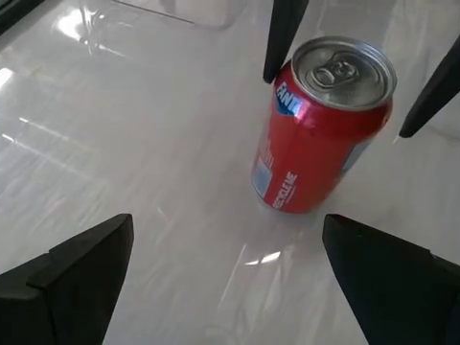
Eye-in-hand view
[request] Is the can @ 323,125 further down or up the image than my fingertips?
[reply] up
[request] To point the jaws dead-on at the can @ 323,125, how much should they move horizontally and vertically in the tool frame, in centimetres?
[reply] right 5.0 cm, up 2.6 cm
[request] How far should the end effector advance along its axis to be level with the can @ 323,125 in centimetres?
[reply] roughly 6.1 cm
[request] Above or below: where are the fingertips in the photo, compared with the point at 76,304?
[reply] above
